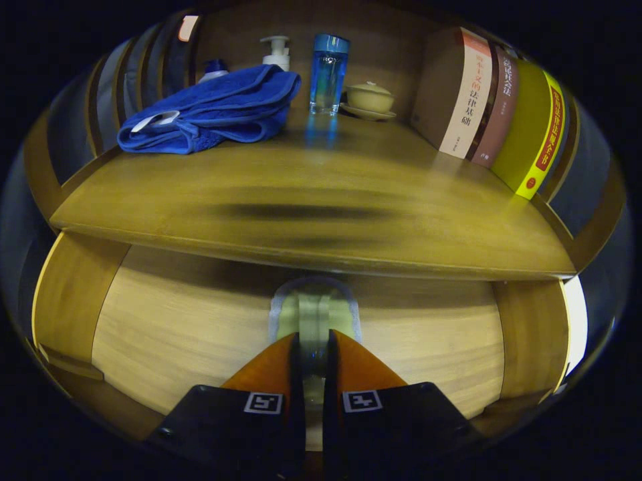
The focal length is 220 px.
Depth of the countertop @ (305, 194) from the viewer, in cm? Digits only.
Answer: 12.3
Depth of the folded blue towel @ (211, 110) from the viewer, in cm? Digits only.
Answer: 13.8
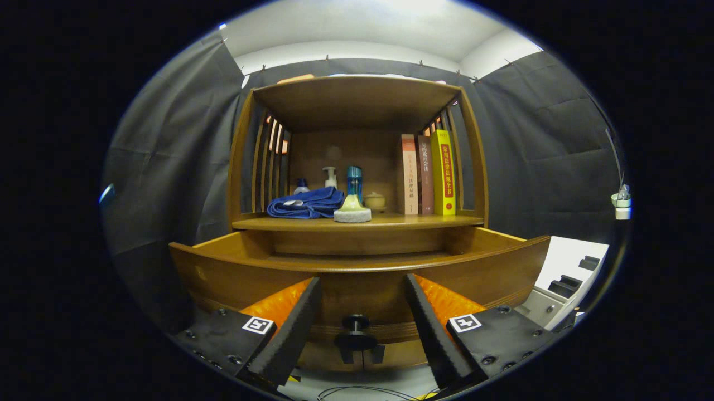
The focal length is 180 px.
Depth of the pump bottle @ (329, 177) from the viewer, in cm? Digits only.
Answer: 68.3
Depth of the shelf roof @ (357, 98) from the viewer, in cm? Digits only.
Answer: 45.7
